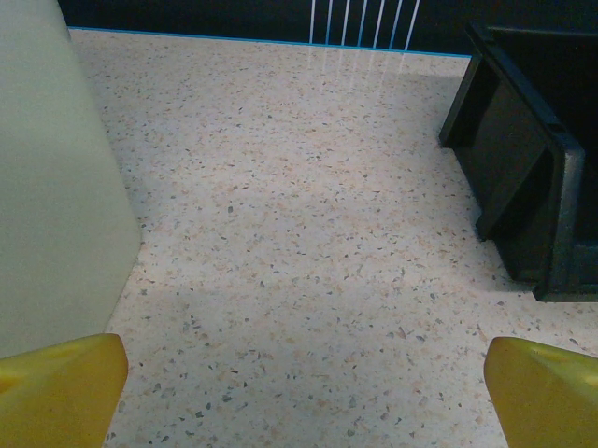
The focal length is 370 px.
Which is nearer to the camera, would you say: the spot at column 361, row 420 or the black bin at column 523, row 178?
spot at column 361, row 420
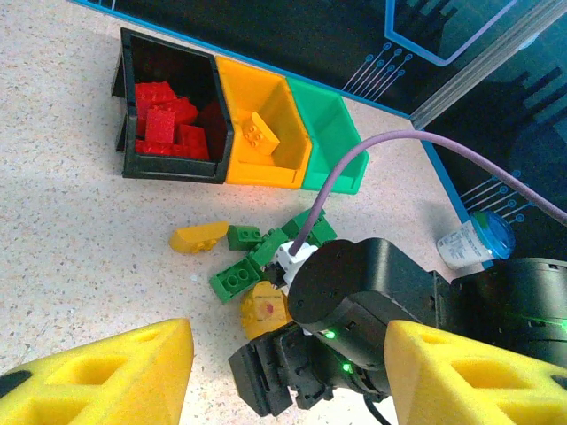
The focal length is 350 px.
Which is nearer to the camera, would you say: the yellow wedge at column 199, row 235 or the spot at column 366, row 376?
spot at column 366, row 376
